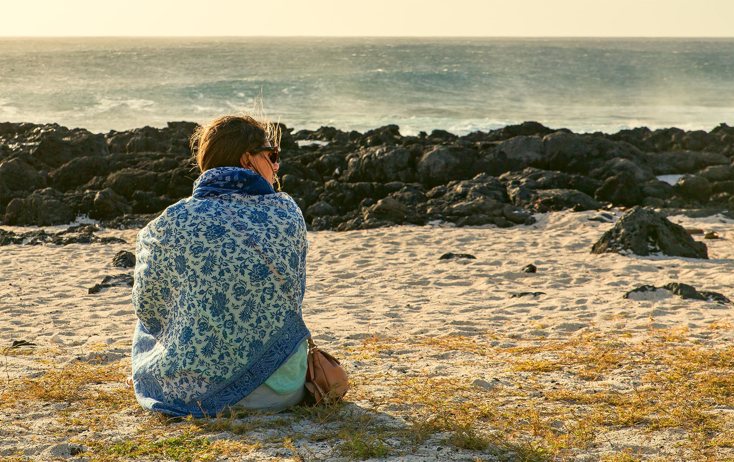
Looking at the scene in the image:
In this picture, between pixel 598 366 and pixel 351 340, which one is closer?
pixel 598 366

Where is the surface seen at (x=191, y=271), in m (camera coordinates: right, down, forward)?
(-0.79, 0.18, 2.97)

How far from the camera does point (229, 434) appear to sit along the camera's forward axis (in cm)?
298

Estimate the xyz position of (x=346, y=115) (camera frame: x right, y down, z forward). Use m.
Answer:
(-1.06, -5.96, 34.25)

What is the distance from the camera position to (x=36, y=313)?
5836 millimetres

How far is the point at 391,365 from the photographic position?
171 inches

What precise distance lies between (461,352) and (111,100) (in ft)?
119

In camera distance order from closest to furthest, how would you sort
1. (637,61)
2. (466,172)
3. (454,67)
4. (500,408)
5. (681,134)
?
(500,408), (466,172), (681,134), (454,67), (637,61)

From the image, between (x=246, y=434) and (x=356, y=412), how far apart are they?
1.97ft

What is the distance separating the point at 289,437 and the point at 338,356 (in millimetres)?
1669

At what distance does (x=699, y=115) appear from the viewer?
3562 centimetres

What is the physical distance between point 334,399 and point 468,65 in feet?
183

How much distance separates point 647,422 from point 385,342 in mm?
2132

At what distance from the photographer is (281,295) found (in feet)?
10.1

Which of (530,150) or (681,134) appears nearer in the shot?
(530,150)

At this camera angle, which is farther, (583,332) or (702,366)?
(583,332)

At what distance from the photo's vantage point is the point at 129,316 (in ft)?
19.2

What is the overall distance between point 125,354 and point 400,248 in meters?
4.89

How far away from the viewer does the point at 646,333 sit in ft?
16.7

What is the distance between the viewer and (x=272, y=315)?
3066 millimetres

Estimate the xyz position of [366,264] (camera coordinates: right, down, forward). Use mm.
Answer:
(-2, 411, 8078)

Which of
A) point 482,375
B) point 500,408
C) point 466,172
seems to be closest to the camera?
point 500,408

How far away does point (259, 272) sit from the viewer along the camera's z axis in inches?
118
